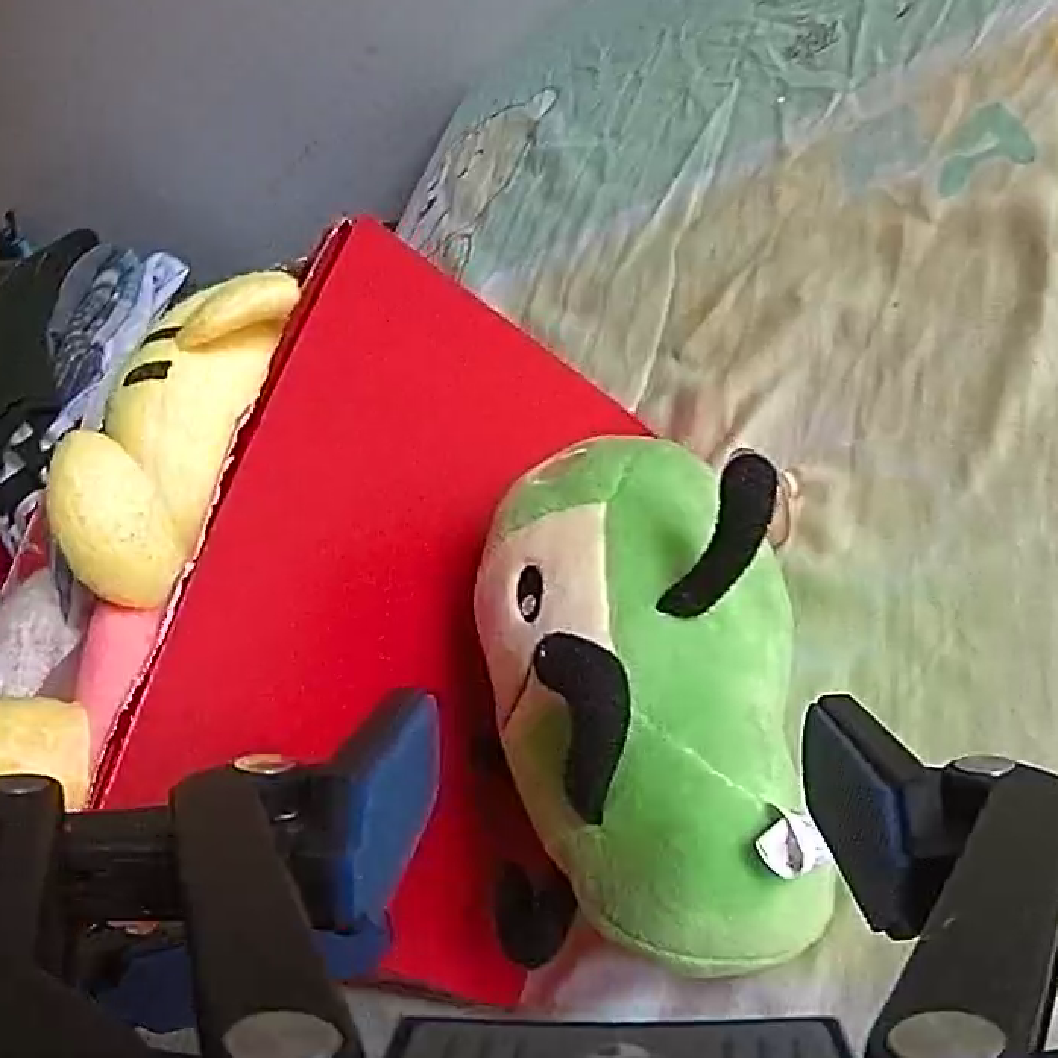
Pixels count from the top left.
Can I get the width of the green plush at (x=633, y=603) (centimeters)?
6.4
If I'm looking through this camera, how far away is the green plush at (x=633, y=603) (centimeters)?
23.7
